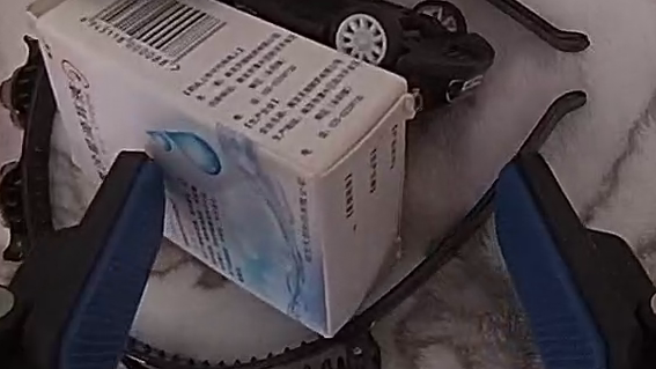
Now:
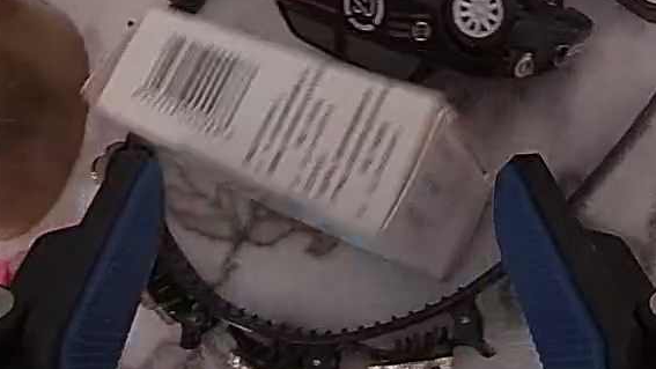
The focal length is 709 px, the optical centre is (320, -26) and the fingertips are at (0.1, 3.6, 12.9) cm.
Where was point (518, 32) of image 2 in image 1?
[406, 66]
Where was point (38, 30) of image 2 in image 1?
out of view
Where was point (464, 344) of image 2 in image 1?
out of view
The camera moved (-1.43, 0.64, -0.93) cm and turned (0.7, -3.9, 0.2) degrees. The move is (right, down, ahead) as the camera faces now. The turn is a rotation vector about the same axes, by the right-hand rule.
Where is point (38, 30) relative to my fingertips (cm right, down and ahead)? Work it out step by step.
In image 1: out of view, so can't triangulate
Estimated depth ~ 20.4 cm
Right of the camera ~ -8.6 cm
Down from the camera ~ 1.7 cm
Offset = (right, down, depth) - fingertips = (-8.6, 1.7, 20.4) - (0.1, 3.6, 12.9) = (-8.7, -1.9, 7.5) cm
If I closed now, would that point be between the fingertips? no
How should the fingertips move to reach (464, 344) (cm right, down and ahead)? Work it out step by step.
In image 1: out of view, so can't triangulate
Estimated depth ~ 12.7 cm
Right of the camera ~ 2.9 cm
Down from the camera ~ 7.4 cm
Offset = (right, down, depth) - fingertips = (2.9, 7.4, 12.7) - (0.1, 3.6, 12.9) = (2.8, 3.8, -0.2) cm
If I closed now, would that point be between the fingertips? no
